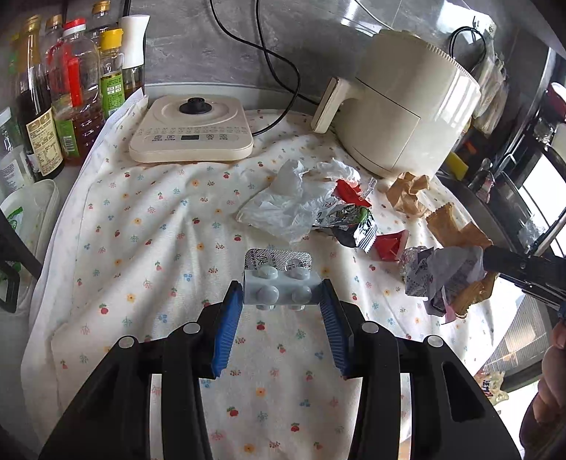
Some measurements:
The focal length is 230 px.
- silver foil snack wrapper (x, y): (348,222)
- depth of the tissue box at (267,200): no tissue box in view
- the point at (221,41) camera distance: 12 in
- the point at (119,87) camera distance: 9 in
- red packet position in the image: (389,244)
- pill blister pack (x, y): (278,278)
